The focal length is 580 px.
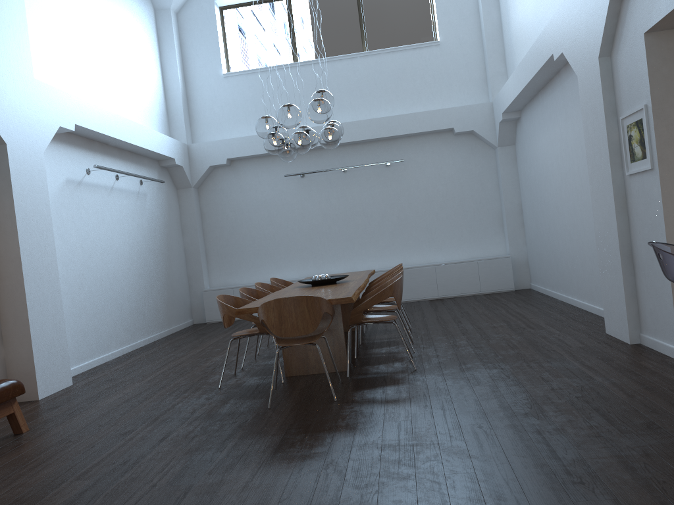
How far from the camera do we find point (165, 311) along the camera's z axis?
9.76 m

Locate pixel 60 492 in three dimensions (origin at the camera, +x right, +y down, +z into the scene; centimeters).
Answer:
(-154, 133, 324)

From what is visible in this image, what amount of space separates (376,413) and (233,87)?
8.51 meters

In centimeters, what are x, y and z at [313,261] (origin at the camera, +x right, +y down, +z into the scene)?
(-44, 17, 1099)

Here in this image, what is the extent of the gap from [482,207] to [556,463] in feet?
26.8

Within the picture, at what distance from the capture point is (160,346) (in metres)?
8.54

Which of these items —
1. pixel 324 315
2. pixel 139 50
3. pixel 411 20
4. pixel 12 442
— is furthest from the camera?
pixel 411 20

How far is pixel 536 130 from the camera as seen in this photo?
8.71m

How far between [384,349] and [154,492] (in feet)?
11.5

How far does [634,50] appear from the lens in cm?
461

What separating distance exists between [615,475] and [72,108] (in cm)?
681

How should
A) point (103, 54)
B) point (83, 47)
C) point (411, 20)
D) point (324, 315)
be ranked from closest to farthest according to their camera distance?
point (324, 315), point (83, 47), point (103, 54), point (411, 20)

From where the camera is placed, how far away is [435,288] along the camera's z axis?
1032cm

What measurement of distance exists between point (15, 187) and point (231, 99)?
588 centimetres

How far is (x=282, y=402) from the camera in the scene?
15.0 ft

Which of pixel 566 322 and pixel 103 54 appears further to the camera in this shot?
pixel 103 54

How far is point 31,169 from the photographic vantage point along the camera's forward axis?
19.9 ft

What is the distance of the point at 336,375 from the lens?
532 centimetres

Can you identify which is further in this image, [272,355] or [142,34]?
[142,34]

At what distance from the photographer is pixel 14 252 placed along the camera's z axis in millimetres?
5742

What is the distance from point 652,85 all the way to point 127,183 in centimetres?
716

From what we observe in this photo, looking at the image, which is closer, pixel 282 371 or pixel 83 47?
pixel 282 371

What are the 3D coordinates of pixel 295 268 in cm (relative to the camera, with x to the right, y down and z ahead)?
(-79, 30, 1103)
